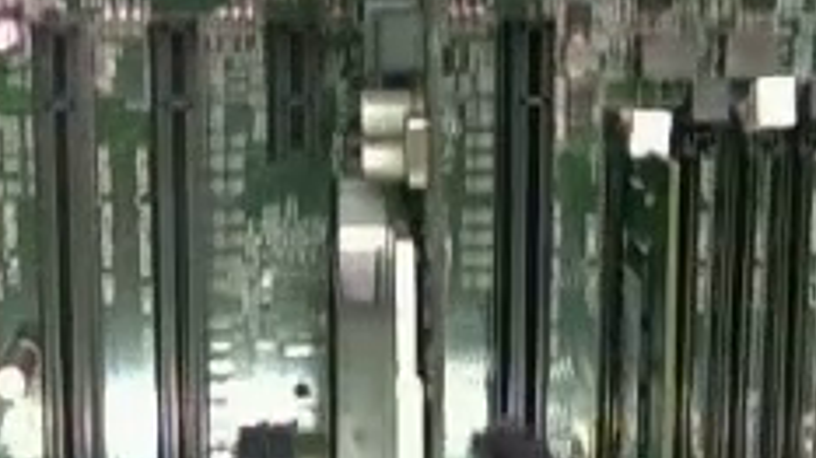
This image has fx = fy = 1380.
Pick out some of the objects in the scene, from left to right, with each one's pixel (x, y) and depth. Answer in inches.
- black memory slot: [292, 50], 9.7 in
- black memory slot: [527, 50], 9.6 in

